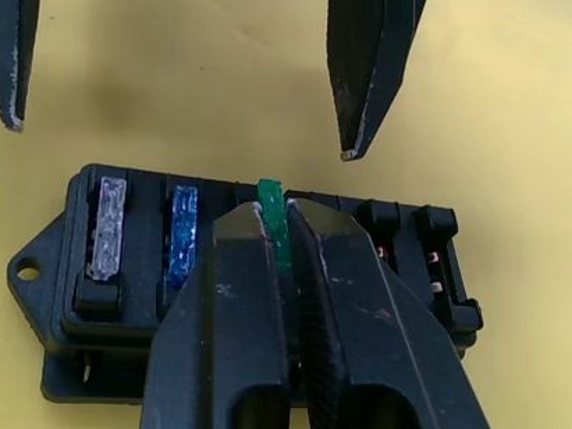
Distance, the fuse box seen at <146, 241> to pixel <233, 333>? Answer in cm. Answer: approx. 6.2 cm
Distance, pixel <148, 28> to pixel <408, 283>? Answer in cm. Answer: approx. 10.9 cm
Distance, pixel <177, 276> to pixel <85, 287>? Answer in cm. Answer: approx. 1.9 cm
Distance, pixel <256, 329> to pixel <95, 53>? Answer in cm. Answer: approx. 12.2 cm
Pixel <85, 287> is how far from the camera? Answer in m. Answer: approx. 0.105 m
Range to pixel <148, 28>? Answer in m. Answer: approx. 0.168 m
